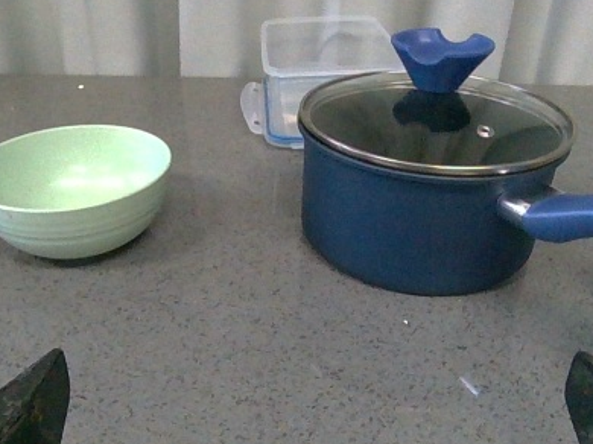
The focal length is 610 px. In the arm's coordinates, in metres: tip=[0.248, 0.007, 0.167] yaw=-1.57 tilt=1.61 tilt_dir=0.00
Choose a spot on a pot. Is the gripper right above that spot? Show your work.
Pot: pixel (415, 181)
Going straight down, the gripper lands: below the image
Offset right in the image ≈ 0.076 m
Offset up in the image ≈ 0.225 m
Image right, in the arm's axes = (cos(yaw), sin(yaw)) = (cos(-1.57), sin(-1.57)) = (0.001, -1.000)
Image up, in the arm's axes = (-sin(yaw), cos(yaw)) = (1.000, 0.001)
Move = offset right · image right + offset up · image up = 0.076 · (0.001, -1.000) + 0.225 · (1.000, 0.001) = (0.225, -0.076) m
Goal = tip + move = (0.248, 0.007) + (0.225, -0.076) = (0.473, -0.069) m
Distance to move = √(0.225² + (-0.076)²) = 0.237 m
Lined up (within 0.02 m)? 0.237 ≥ 0.02, so no
